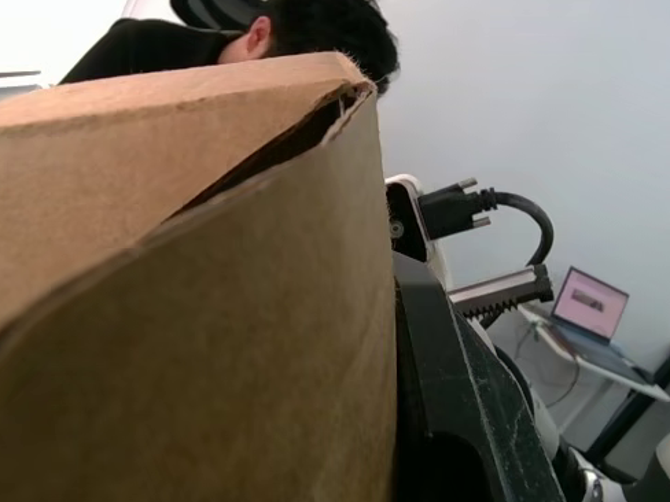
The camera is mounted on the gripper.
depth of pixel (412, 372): 6.7cm
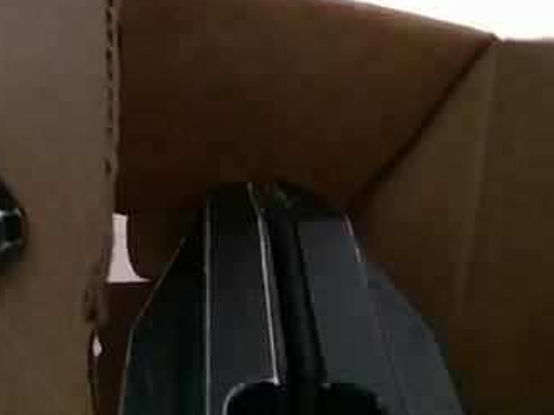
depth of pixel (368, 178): 11.2cm
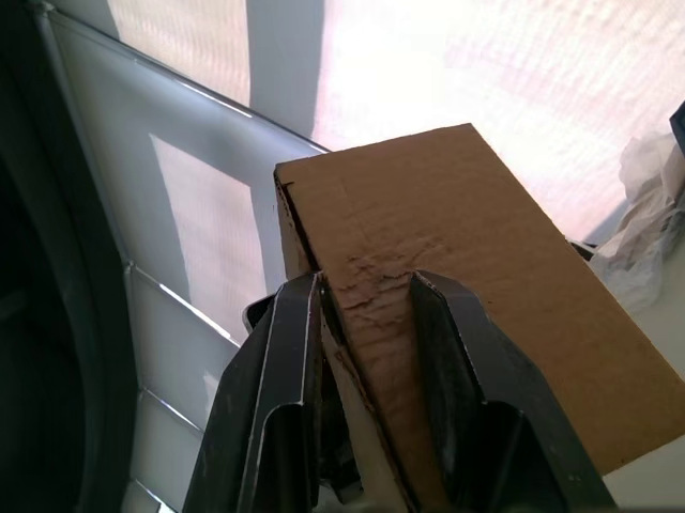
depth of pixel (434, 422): 7.5cm
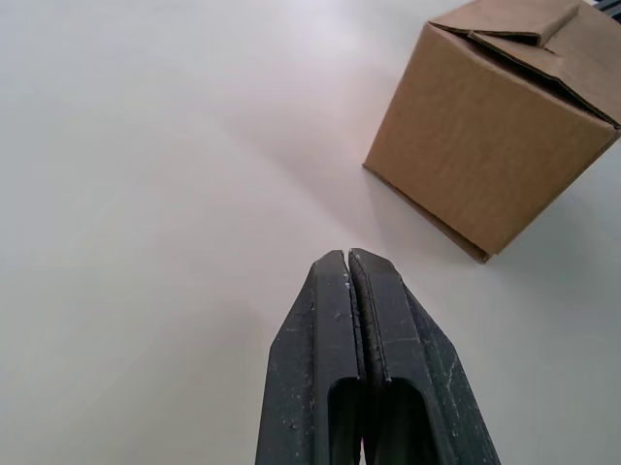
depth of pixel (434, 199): 16.9cm
